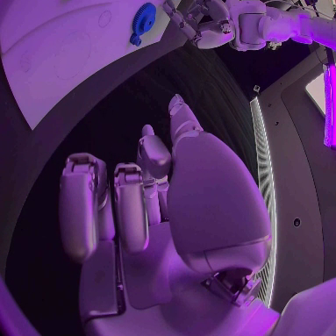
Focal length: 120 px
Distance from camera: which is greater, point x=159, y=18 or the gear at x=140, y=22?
point x=159, y=18
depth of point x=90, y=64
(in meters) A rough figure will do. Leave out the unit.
0.15
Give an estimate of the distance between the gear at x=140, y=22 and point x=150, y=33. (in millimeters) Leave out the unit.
89
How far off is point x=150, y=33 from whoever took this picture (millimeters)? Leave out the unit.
227
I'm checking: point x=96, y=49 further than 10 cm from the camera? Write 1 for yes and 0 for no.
1
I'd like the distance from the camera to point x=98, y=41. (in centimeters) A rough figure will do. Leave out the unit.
13
